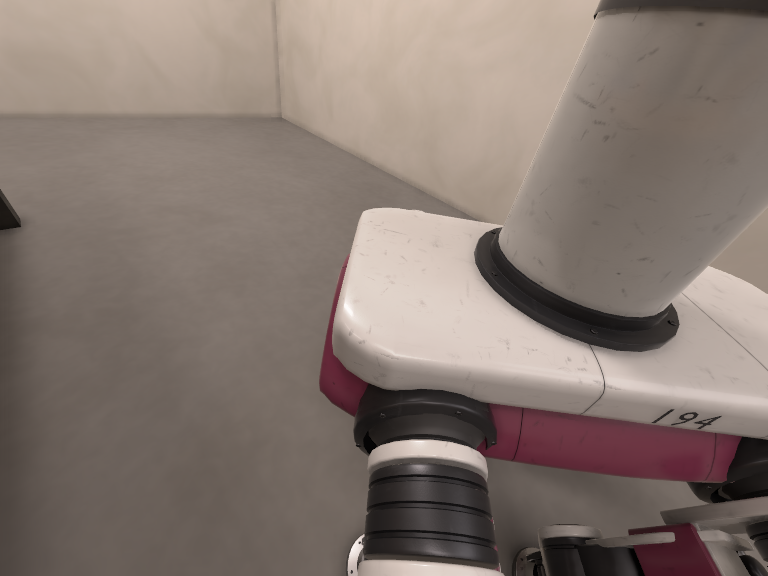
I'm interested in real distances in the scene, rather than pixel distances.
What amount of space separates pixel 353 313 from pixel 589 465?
0.244m

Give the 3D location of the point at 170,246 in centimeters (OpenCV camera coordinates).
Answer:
(-82.2, -16.0, 115.4)

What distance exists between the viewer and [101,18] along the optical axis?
1946 mm

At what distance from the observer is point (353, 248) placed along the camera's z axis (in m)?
0.307

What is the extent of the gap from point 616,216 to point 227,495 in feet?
2.467

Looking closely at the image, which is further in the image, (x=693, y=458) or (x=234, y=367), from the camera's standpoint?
(x=234, y=367)

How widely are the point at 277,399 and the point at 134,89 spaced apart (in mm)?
2785

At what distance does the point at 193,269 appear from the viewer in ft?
3.518

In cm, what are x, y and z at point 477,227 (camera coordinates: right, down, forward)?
(12.1, -7.8, 38.8)

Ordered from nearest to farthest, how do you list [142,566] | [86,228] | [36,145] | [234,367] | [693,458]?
[693,458], [142,566], [234,367], [86,228], [36,145]

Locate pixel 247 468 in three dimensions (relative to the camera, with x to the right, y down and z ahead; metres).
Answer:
(-0.284, 0.376, 0.624)

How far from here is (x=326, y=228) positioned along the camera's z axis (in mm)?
1440

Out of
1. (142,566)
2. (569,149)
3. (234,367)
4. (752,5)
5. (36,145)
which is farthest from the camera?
(36,145)

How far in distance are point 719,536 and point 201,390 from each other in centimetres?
88.5

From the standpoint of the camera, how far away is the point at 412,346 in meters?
0.221

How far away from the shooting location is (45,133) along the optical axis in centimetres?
181.1

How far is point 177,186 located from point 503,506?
6.164 ft

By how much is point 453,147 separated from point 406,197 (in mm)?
390

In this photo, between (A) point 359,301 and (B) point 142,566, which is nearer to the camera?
(A) point 359,301

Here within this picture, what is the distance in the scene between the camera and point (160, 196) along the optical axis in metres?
1.437

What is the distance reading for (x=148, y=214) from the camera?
1302 mm

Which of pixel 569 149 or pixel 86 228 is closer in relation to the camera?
pixel 569 149

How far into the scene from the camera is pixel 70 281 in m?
0.943
